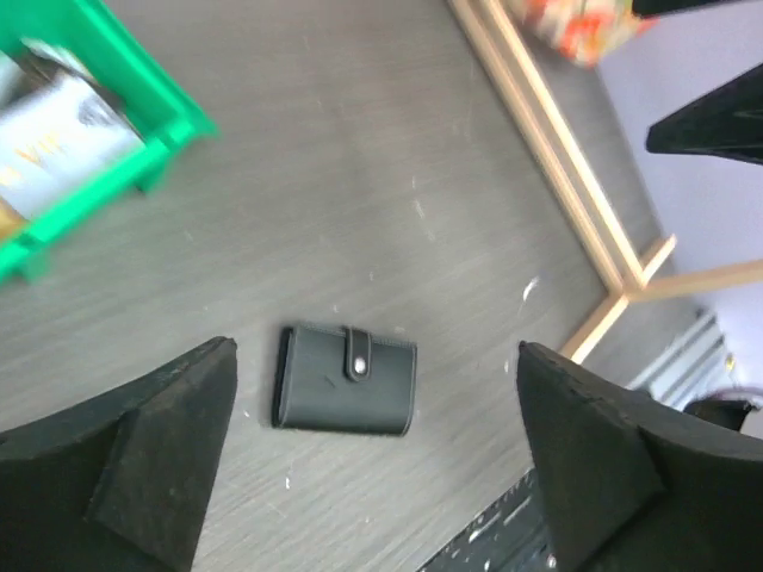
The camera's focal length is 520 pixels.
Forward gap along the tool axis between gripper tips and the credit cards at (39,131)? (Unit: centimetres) approximately 18.1 centimetres
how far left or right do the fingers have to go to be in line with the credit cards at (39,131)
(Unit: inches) 7.8 inches to the left
